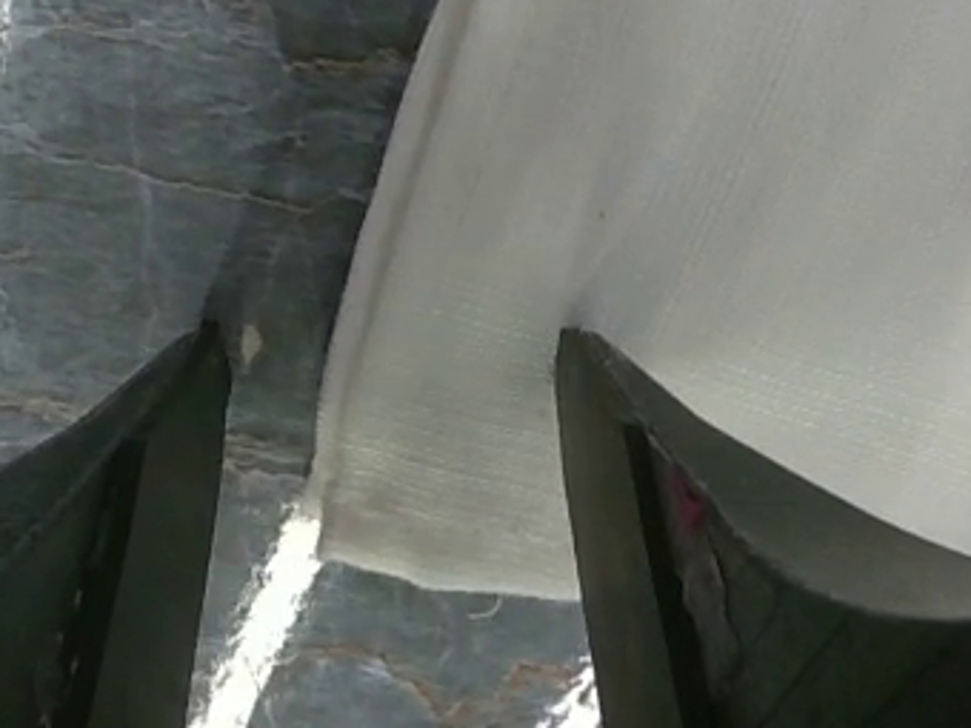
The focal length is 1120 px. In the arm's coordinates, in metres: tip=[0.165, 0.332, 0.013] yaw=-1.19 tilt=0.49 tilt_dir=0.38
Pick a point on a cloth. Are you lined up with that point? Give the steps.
Cloth: at (869, 72)
Going straight down, the gripper lands at: (389, 342)
Error right in the image ≈ 0.060 m
Error up in the image ≈ 0.037 m
Image right, in the arm's axes = (cos(yaw), sin(yaw)) = (cos(-1.19), sin(-1.19)) = (0.372, -0.928)
Image up, in the arm's axes = (-sin(yaw), cos(yaw)) = (0.928, 0.372)
Move = error right × image right + error up × image up = 0.060 × (0.372, -0.928) + 0.037 × (0.928, 0.372) = (0.057, -0.042) m
Goal = tip + move = (0.165, 0.332) + (0.057, -0.042) = (0.222, 0.290) m
Distance to move = √(0.057² + (-0.042)²) = 0.071 m
Lined up (within 0.02 m)? 0.071 ≥ 0.02, so no
